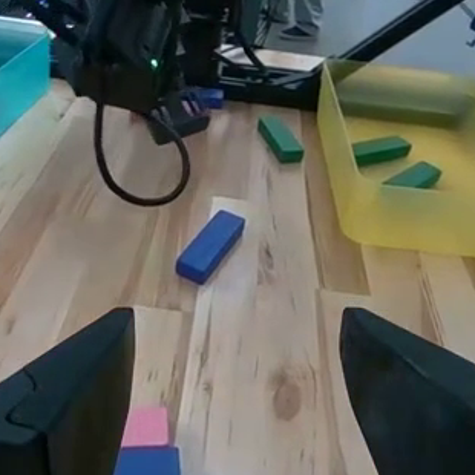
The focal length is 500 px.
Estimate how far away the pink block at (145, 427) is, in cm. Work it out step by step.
True size ≈ 2.1 cm
Edge pixels: (145, 408), (145, 446)
Apparent size = 446 - 408 = 38 px
Distance from the camera = focal length × true size / apparent size = 500 × 2.1 / 38 = 27.6 cm
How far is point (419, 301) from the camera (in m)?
0.383
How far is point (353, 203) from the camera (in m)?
0.407
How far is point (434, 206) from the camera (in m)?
0.391
